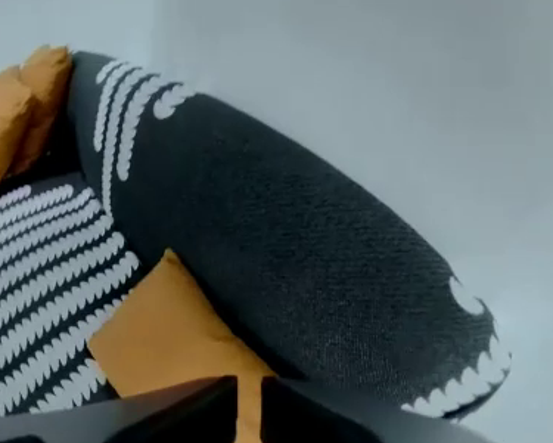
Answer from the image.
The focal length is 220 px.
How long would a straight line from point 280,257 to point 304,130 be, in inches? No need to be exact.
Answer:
Around 5 in.
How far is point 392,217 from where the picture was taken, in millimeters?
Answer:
177 mm, roughly.
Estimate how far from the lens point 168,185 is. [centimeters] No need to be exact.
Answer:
It's roughly 26 cm from the lens.
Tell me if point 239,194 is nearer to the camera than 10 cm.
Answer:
no
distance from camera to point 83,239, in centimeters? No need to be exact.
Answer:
Approximately 34 cm.
